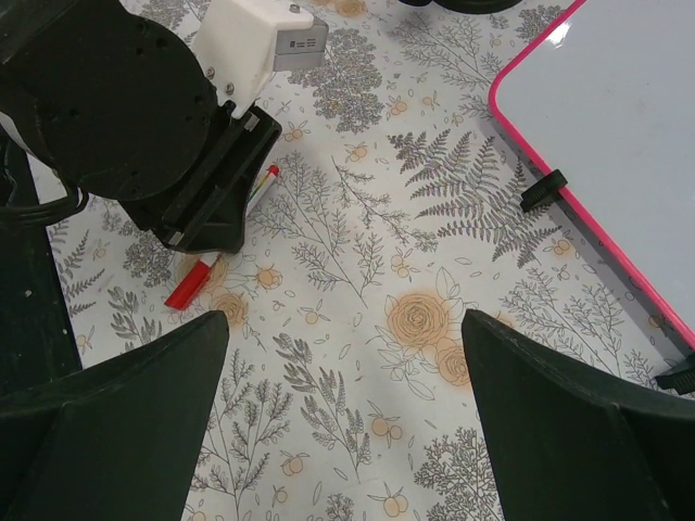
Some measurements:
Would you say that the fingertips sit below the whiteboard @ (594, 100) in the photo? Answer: Yes.
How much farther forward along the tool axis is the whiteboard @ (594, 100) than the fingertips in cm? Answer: Approx. 19.9 centimetres.
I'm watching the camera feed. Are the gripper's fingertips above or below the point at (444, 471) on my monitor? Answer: The gripper's fingertips appear above the point at (444, 471) in the photo.
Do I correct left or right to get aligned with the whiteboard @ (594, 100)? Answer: Easy: right.
